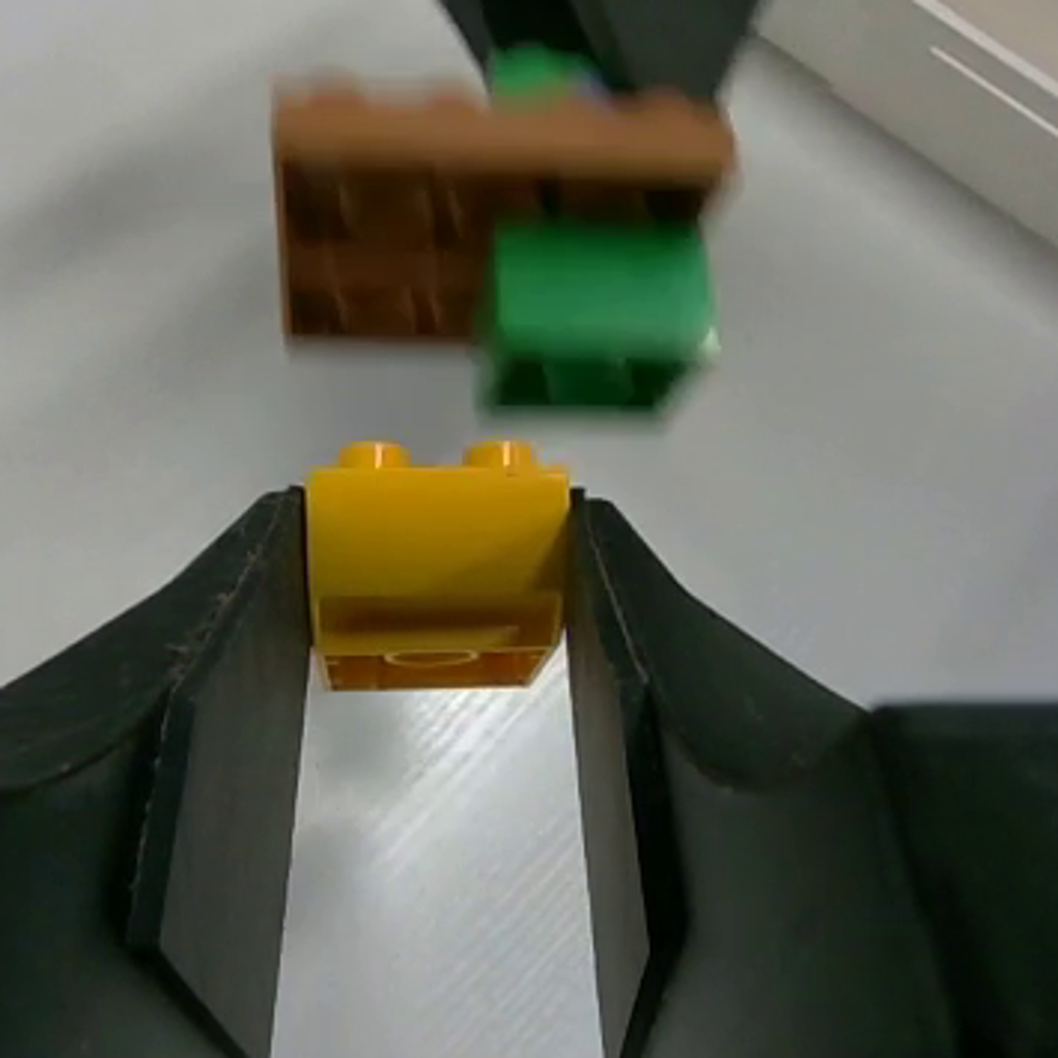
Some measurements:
- camera range to the yellow-orange lego @ <439, 561>: 0.136 meters
- the block @ <597, 323> grasp width: 0.032 meters
- distance between the block @ <597, 323> and the yellow-orange lego @ <439, 561>: 0.047 meters
